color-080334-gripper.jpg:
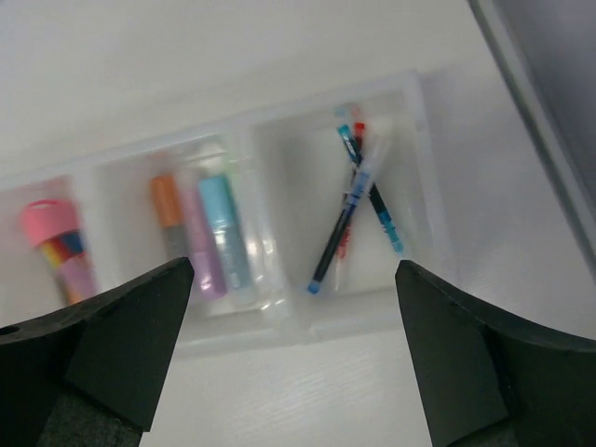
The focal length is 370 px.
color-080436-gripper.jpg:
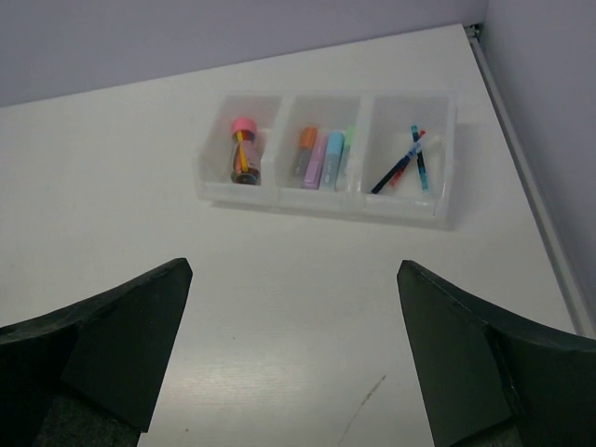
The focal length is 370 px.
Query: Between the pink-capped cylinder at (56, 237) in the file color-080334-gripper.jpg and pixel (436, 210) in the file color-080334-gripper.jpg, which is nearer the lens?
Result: pixel (436, 210) in the file color-080334-gripper.jpg
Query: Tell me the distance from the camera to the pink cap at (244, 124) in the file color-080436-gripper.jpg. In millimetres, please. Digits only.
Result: 598
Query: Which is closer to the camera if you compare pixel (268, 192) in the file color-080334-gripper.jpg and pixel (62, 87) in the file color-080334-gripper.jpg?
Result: pixel (268, 192) in the file color-080334-gripper.jpg
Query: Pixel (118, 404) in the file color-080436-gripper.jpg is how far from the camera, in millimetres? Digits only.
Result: 96
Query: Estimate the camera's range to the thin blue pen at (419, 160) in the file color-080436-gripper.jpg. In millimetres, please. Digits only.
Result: 539
